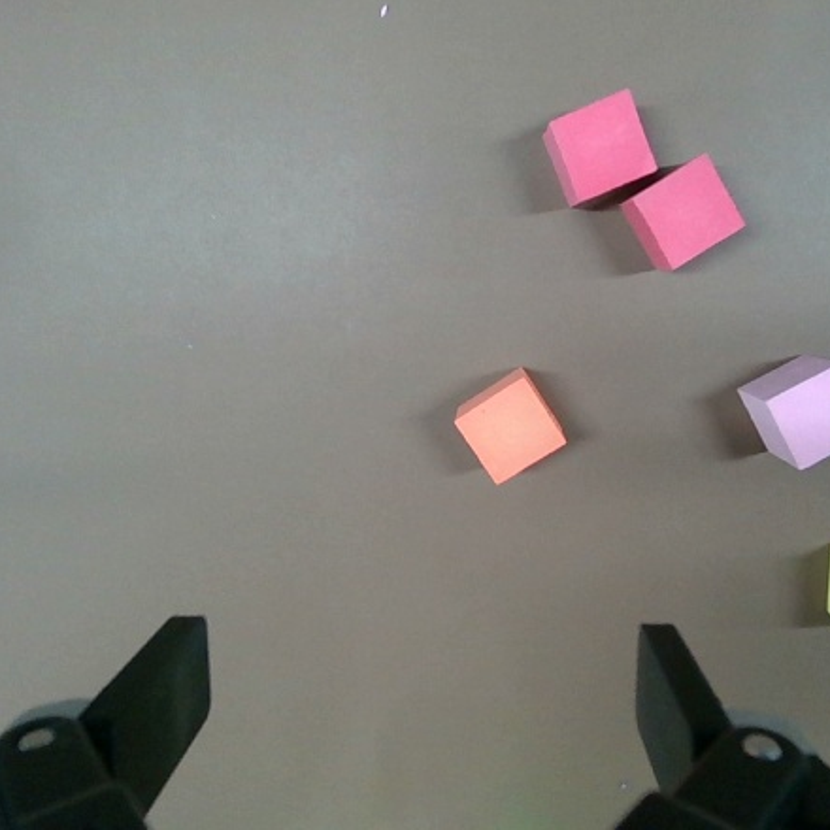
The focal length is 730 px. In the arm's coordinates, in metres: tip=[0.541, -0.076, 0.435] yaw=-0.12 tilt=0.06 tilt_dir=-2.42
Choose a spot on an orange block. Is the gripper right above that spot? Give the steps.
Orange block: at (508, 423)
Spot straight below the gripper: (476, 400)
Error right in the picture ≈ 0.024 m
Error up in the picture ≈ -0.015 m
Picture right, in the arm's axes = (cos(yaw), sin(yaw)) = (cos(-0.12), sin(-0.12)) = (0.993, -0.120)
Picture up, in the arm's axes = (-sin(yaw), cos(yaw)) = (0.120, 0.993)
Move = error right · picture right + error up · picture up = 0.024 · (0.993, -0.120) + (-0.015) · (0.120, 0.993) = (0.022, -0.018) m
Goal = tip + move = (0.541, -0.076) + (0.022, -0.018) = (0.563, -0.094) m
Distance to move = √(0.022² + (-0.018)²) = 0.028 m
Lined up (within 0.02 m)? 0.028 ≥ 0.02, so no
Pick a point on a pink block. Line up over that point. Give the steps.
Pink block: at (600, 151)
Spot straight below the gripper: (476, 400)
Error right in the picture ≈ 0.093 m
Error up in the picture ≈ 0.176 m
Picture right, in the arm's axes = (cos(yaw), sin(yaw)) = (cos(-0.12), sin(-0.12)) = (0.993, -0.120)
Picture up, in the arm's axes = (-sin(yaw), cos(yaw)) = (0.120, 0.993)
Move = error right · picture right + error up · picture up = 0.093 · (0.993, -0.120) + 0.176 · (0.120, 0.993) = (0.113, 0.164) m
Goal = tip + move = (0.541, -0.076) + (0.113, 0.164) = (0.654, 0.088) m
Distance to move = √(0.113² + 0.164²) = 0.199 m
Lined up to begin with (within 0.02 m)? 0.199 ≥ 0.02, so no
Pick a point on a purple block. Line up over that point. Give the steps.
Purple block: at (806, 410)
Spot straight below the gripper: (476, 400)
Error right in the picture ≈ 0.242 m
Error up in the picture ≈ -0.009 m
Picture right, in the arm's axes = (cos(yaw), sin(yaw)) = (cos(-0.12), sin(-0.12)) = (0.993, -0.120)
Picture up, in the arm's axes = (-sin(yaw), cos(yaw)) = (0.120, 0.993)
Move = error right · picture right + error up · picture up = 0.242 · (0.993, -0.120) + (-0.009) · (0.120, 0.993) = (0.239, -0.038) m
Goal = tip + move = (0.541, -0.076) + (0.239, -0.038) = (0.780, -0.114) m
Distance to move = √(0.239² + (-0.038)²) = 0.242 m
Lined up to begin with (within 0.02 m)? 0.242 ≥ 0.02, so no
